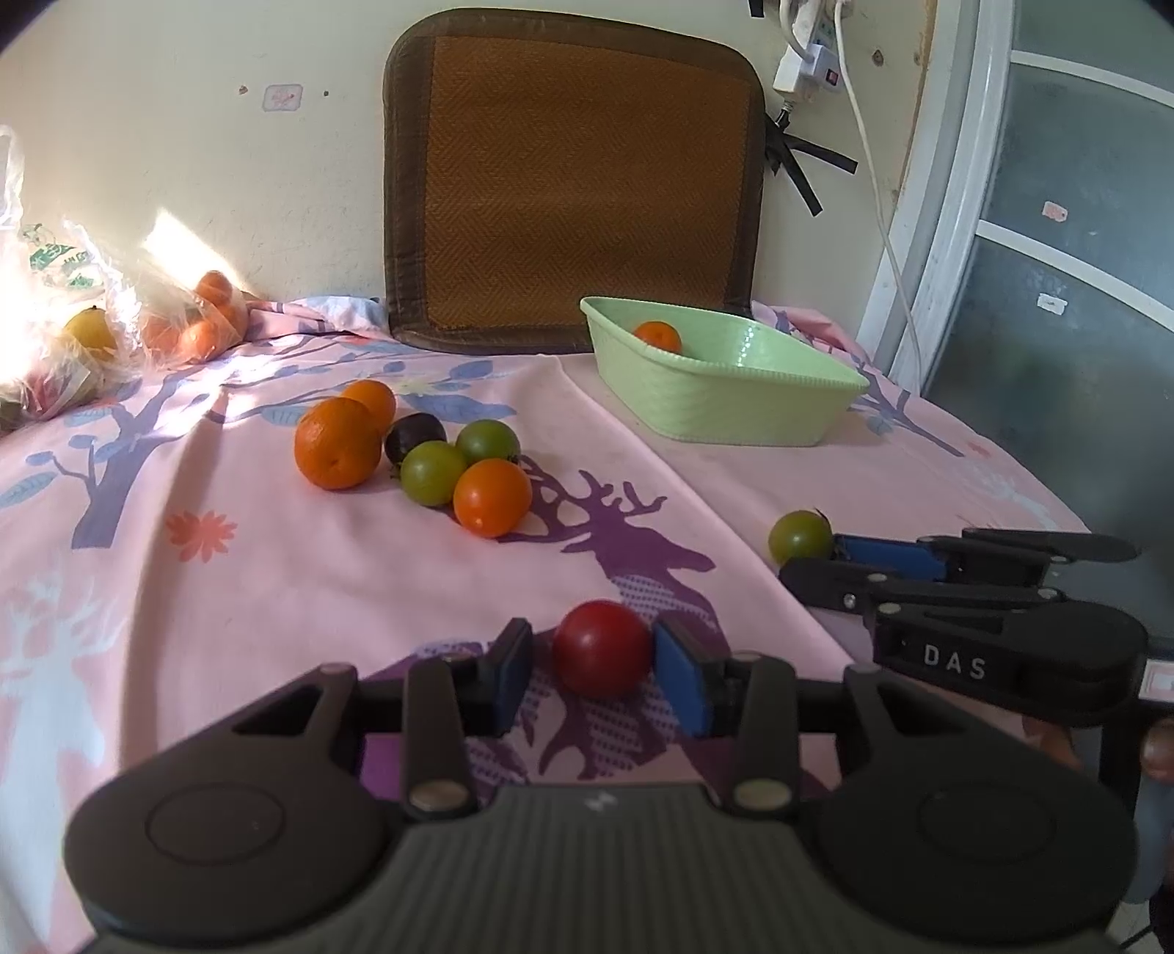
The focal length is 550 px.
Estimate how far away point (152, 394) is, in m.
0.26
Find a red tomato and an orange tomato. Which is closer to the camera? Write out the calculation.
Red tomato: pixel (601, 654), depth ≈ 14.2 cm
Orange tomato: pixel (491, 498), depth ≈ 20.4 cm
Compare the depths: 14.2 < 20.4
Closer: red tomato
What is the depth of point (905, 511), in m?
0.30
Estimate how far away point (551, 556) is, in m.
0.21
